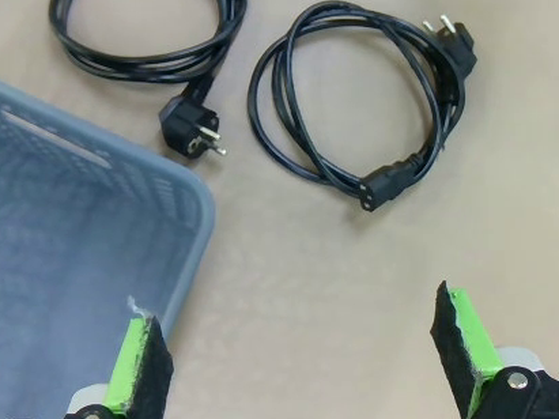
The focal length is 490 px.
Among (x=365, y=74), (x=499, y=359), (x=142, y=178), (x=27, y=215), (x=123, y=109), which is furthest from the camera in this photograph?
(x=365, y=74)

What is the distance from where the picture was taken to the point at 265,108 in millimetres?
368

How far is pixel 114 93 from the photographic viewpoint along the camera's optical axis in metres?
0.358

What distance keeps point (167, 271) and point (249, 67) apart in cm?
16.6

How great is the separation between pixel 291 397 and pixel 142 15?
1.040 feet

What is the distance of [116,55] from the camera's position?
0.363 metres

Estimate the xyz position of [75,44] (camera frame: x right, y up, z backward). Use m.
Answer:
(-0.157, 0.124, -0.340)

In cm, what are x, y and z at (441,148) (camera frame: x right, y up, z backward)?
(12.4, 4.6, -36.3)

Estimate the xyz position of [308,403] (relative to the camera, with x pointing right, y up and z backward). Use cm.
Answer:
(1.9, -13.9, -33.6)

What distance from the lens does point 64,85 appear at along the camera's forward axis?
1.166 feet

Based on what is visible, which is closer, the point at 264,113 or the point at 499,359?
the point at 499,359

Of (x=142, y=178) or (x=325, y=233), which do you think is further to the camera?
(x=325, y=233)

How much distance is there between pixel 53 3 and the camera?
0.351 metres

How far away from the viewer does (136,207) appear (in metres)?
0.346

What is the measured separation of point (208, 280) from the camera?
0.343 metres

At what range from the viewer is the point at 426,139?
37.7cm

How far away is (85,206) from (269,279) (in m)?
0.144

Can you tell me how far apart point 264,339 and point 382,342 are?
0.087 metres

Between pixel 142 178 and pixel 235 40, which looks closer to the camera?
pixel 142 178

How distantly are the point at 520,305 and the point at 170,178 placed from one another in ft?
0.969

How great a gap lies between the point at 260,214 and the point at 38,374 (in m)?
0.204

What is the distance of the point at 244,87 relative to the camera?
0.369m

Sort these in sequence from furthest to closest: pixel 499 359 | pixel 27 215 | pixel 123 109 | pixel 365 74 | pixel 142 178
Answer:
pixel 365 74
pixel 123 109
pixel 27 215
pixel 142 178
pixel 499 359
